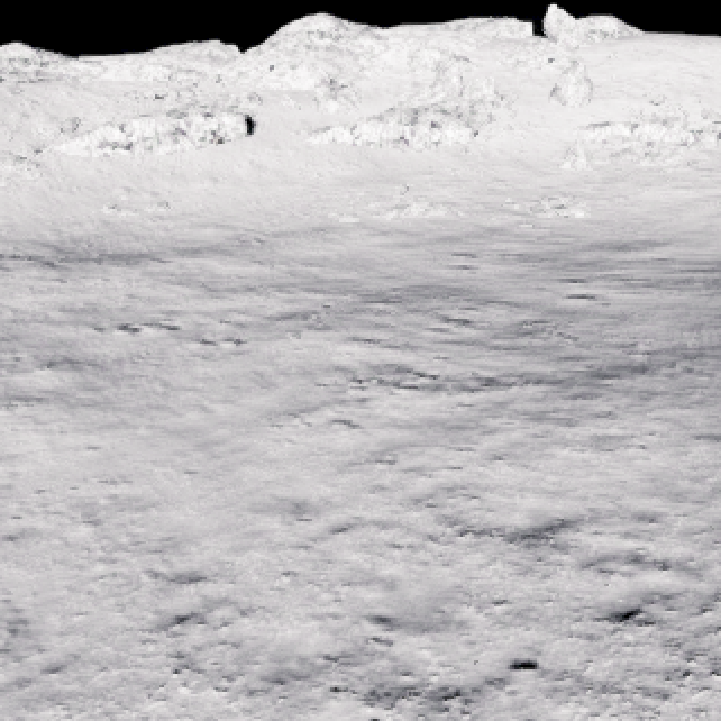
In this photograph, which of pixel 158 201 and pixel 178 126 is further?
pixel 178 126

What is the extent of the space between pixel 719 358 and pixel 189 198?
117ft

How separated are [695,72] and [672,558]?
191 feet

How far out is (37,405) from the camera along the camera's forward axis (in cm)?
1776

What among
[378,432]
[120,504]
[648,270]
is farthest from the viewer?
[648,270]

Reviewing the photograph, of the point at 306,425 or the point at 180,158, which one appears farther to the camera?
the point at 180,158

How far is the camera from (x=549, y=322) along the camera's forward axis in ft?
66.4

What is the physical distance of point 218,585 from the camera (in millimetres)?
10092

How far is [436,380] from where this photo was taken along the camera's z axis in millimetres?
16468

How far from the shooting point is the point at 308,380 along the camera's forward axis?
1765 centimetres

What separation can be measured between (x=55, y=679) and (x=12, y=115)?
51.7 m

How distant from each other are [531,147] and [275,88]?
73.2 feet

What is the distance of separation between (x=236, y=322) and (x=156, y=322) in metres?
2.58

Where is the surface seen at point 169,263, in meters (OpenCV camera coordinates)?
(-8.15, -3.94, 32.73)

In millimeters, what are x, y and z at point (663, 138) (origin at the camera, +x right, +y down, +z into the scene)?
(19931, -14236, 47997)

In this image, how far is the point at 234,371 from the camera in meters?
18.7

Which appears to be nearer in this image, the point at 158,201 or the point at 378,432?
the point at 378,432

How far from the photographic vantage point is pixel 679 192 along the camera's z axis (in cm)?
4181

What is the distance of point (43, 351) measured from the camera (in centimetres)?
2124

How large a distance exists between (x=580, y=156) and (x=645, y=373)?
35117 mm

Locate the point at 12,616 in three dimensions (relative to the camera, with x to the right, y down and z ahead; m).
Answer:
(-4.98, 3.72, 10.31)

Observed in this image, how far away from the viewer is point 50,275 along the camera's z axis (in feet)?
100

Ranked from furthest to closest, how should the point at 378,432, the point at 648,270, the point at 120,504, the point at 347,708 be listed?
the point at 648,270 > the point at 378,432 > the point at 120,504 > the point at 347,708
